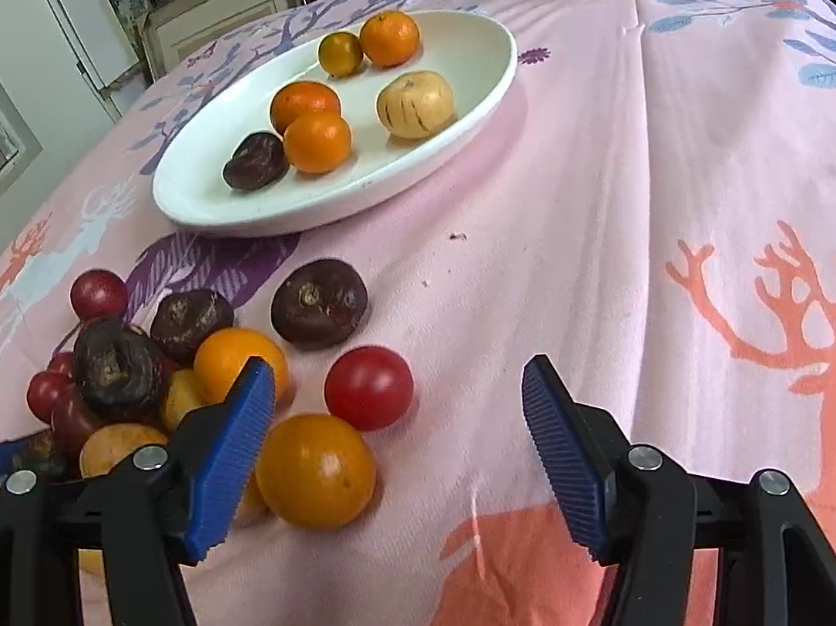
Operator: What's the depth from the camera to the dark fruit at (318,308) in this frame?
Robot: 18.4 centimeters
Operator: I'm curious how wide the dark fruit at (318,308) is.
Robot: 4.0 centimeters
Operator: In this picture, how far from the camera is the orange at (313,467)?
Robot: 12.1 centimeters
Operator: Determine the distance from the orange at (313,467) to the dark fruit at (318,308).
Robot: 7.4 centimeters
